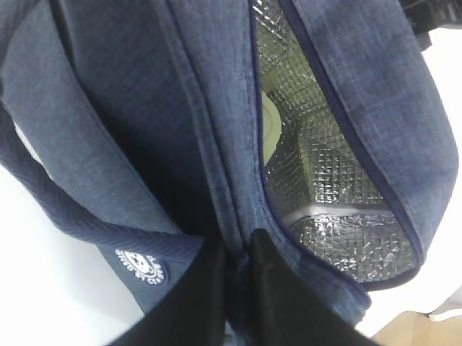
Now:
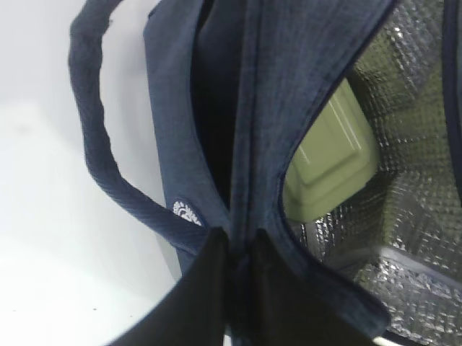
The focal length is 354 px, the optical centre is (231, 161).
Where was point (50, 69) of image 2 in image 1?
out of view
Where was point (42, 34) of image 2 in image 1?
out of view
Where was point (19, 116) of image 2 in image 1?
out of view
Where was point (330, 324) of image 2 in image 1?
on the gripper
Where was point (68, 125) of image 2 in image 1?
out of view
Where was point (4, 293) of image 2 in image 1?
out of view
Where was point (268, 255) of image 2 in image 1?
on the gripper
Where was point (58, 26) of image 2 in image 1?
out of view
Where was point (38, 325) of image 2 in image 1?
out of view
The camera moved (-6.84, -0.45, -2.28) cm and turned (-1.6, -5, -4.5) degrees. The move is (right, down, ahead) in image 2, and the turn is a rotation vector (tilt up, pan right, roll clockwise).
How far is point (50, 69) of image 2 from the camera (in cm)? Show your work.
Match in image 1: out of view, so can't triangulate
Estimated depth ≈ 22.5 cm
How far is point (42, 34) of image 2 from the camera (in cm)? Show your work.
Match in image 1: out of view, so can't triangulate
Estimated depth ≈ 22.5 cm
